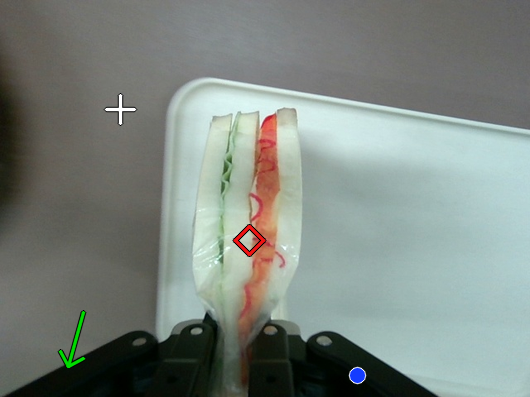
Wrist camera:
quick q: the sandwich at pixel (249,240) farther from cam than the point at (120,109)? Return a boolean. False
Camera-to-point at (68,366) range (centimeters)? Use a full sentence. The z-distance from the camera to the point at (68,366) is 9.8 centimeters.
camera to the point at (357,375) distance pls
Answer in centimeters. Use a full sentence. The range from the camera to the point at (357,375) is 9.3 centimeters.
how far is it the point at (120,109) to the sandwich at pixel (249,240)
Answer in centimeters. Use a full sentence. Taking depth into account, the point at (120,109) and the sandwich at pixel (249,240) are 19.5 centimeters apart.
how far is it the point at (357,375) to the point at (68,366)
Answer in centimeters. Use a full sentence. A string stretched from the point at (357,375) to the point at (68,366) would measure 8.7 centimeters.
